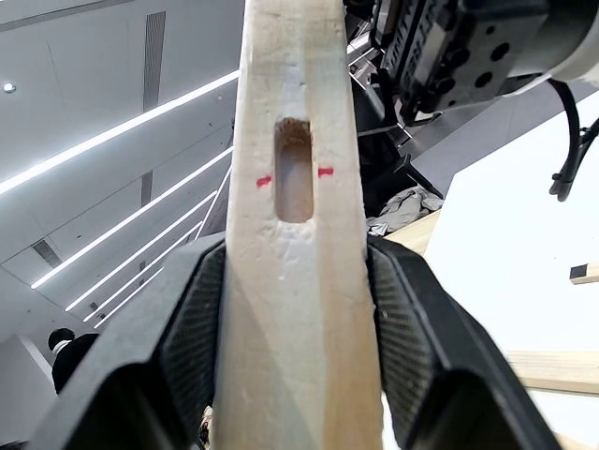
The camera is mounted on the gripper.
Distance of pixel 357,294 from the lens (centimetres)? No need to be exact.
7cm.
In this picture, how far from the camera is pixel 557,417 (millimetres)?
288mm.
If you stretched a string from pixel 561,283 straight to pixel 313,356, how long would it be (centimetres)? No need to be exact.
50cm.
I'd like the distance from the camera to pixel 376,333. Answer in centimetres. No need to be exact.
7cm.
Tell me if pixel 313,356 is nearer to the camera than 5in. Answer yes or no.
Yes.
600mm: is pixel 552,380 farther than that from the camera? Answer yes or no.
No.
